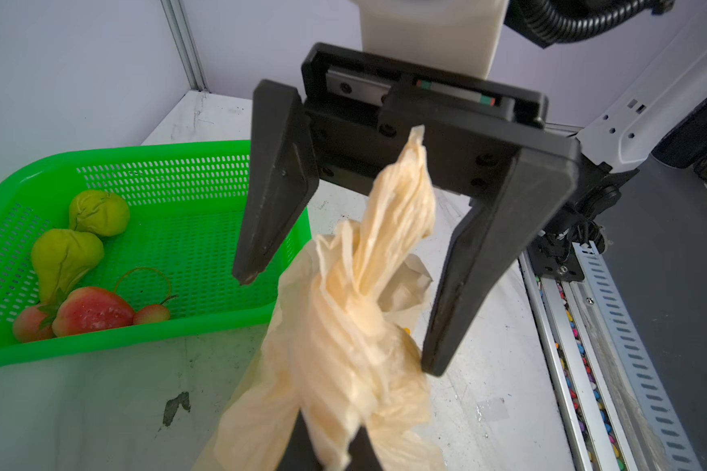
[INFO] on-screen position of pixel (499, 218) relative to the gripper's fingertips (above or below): Above.
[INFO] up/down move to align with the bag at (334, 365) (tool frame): Up: 1 inch.
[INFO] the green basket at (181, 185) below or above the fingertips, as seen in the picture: Above.
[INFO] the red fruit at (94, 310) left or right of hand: Left.
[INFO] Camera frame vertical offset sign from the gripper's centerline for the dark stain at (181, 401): Down.
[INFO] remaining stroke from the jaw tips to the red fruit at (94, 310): 7 inches.
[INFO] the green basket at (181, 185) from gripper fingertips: 17 inches.
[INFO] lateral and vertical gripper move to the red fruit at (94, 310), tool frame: It's 10 inches left and 5 inches down.
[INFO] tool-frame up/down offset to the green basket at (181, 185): Move 2 inches down.
